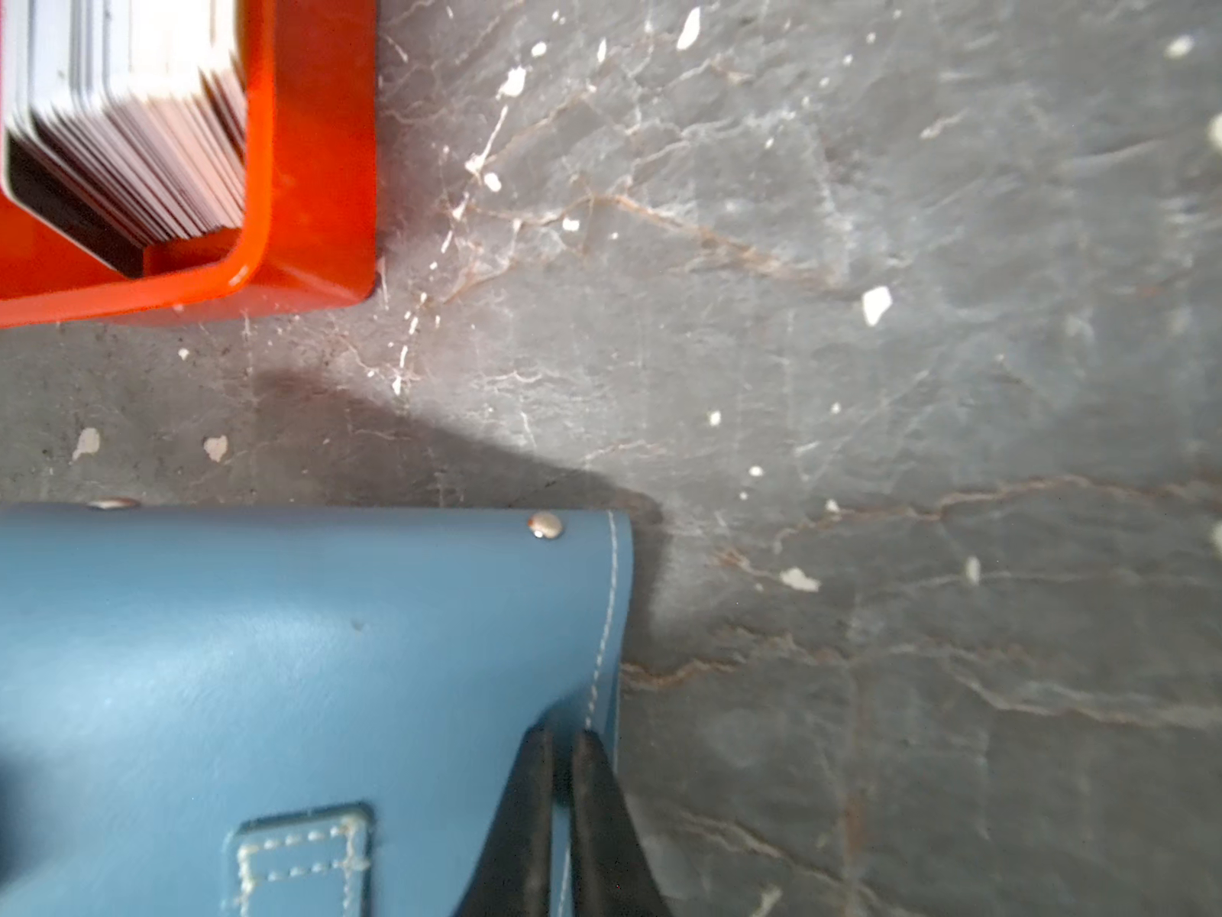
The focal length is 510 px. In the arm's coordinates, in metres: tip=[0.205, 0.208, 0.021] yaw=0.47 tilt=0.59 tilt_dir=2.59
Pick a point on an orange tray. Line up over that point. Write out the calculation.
Orange tray: pixel (0, 272)
Spot straight below the gripper: (577, 720)
Error right in the image ≈ -0.126 m
Error up in the image ≈ 0.091 m
Image right, in the arm's axes = (cos(yaw), sin(yaw)) = (cos(0.47), sin(0.47)) = (0.892, 0.453)
Image up, in the arm's axes = (-sin(yaw), cos(yaw)) = (-0.453, 0.892)
Move = error right * image right + error up * image up = -0.126 * (0.892, 0.453) + 0.091 * (-0.453, 0.892) = (-0.154, 0.024) m
Target = tip + move = (0.205, 0.208) + (-0.154, 0.024) = (0.051, 0.232) m
Length of the move = sqrt((-0.154)^2 + 0.024^2) = 0.156 m
Lined up already (within 0.02 m)? 0.156 >= 0.02, so no
